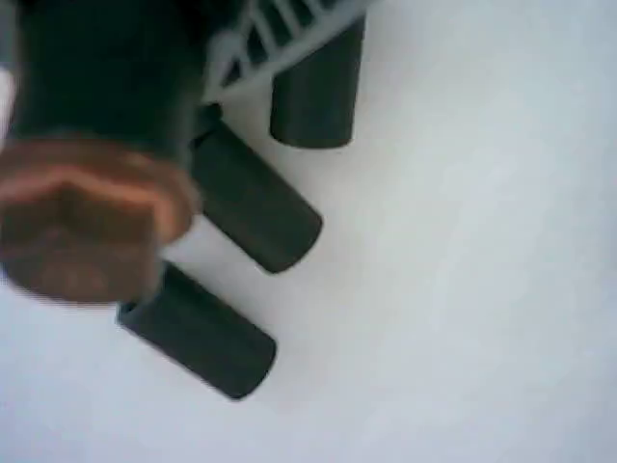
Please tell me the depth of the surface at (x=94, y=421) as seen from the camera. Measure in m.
0.20 meters.
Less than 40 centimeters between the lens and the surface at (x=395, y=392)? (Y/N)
Y.
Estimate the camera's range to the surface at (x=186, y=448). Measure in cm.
20 centimeters.
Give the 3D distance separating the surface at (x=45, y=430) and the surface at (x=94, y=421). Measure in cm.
2 centimeters.
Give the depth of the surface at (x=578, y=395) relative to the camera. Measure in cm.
20 centimeters.
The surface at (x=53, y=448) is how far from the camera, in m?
0.20 meters.
